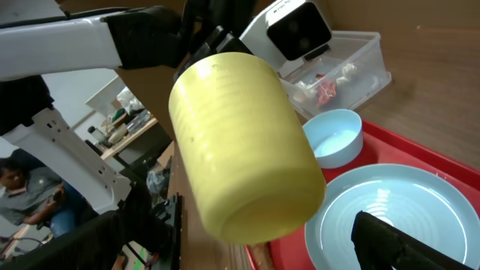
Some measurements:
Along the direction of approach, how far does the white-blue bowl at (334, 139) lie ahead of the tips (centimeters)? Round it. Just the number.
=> 35
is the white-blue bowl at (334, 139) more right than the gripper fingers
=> yep
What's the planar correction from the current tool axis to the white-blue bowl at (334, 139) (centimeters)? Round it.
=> right: 18; down: 13
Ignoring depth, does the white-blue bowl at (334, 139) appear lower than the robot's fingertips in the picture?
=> nope
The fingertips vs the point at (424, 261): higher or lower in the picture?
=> higher
